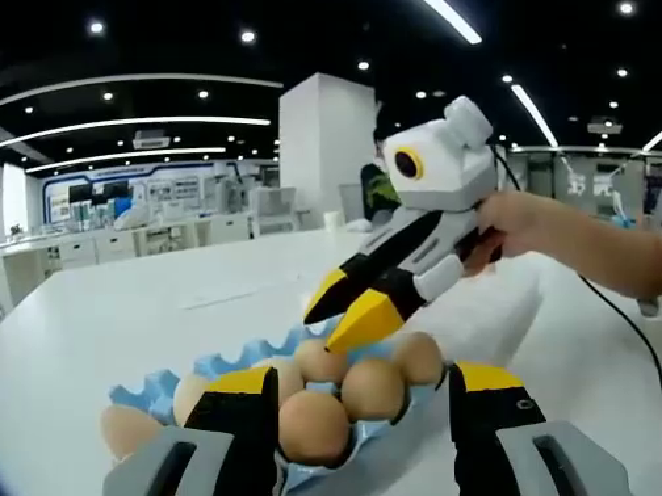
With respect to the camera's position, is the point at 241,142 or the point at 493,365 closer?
the point at 493,365

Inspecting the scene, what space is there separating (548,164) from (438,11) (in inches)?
193.51

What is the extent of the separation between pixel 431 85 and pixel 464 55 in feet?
3.25

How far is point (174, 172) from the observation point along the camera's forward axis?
585.6 centimetres

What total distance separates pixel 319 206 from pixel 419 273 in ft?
10.85

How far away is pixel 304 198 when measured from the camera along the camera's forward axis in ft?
12.04

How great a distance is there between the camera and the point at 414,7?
197.8 centimetres

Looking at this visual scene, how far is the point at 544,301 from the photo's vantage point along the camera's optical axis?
0.32 meters

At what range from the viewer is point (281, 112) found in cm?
397.6

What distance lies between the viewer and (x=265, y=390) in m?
0.09

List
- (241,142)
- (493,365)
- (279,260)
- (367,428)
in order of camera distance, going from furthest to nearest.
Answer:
(241,142) > (279,260) > (493,365) > (367,428)

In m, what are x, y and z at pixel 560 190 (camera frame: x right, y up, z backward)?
(4.948, 1.214, -4.465)

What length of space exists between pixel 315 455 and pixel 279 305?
0.31m

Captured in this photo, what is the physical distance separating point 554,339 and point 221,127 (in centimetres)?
636.7

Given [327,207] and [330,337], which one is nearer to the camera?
[330,337]

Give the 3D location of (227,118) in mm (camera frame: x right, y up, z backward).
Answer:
(-2028, 2436, -4691)

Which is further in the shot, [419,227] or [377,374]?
[419,227]

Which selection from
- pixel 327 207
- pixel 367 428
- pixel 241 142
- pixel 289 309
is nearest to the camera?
pixel 367 428

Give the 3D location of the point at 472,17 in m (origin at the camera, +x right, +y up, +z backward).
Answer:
(1.381, 2.368, -1.843)

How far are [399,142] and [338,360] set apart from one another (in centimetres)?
16.3

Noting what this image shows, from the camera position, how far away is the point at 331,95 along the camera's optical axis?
3.35m

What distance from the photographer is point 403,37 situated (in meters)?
2.57

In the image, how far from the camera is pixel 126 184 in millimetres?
4366
